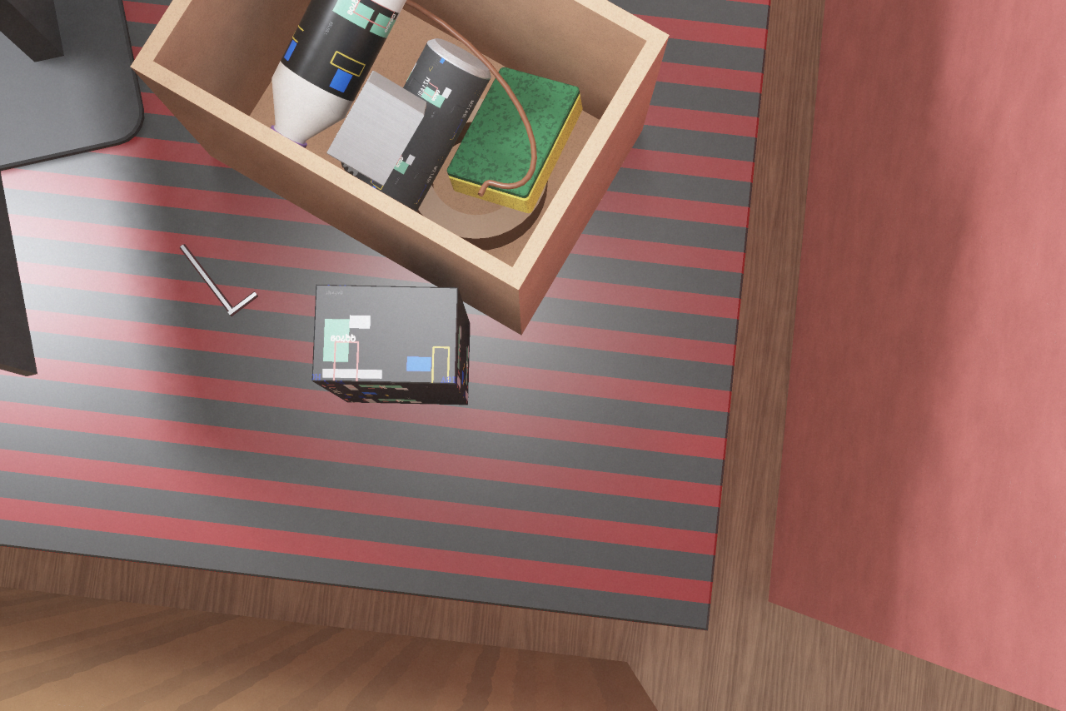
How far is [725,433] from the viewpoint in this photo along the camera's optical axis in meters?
1.07

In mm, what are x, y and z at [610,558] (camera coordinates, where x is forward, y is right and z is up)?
(1054, 63, -163)

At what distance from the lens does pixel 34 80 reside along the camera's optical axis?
42.98 inches

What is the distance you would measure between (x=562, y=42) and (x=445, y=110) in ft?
0.34

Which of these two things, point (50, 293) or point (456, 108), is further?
point (50, 293)

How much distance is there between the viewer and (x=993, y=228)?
1096 millimetres

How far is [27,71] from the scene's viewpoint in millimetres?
1093

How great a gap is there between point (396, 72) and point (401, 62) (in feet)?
0.03

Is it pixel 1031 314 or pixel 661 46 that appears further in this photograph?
pixel 1031 314

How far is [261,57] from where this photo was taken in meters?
1.05

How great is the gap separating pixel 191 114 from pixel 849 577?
2.921 ft

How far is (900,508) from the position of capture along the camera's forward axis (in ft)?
4.19

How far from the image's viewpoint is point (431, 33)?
1104mm

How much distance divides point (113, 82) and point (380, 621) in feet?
3.37

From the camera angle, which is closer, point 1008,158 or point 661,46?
point 661,46

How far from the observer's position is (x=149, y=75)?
34.45 inches

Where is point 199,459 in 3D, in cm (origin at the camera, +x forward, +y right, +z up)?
(106.4, -27.0, -8.5)
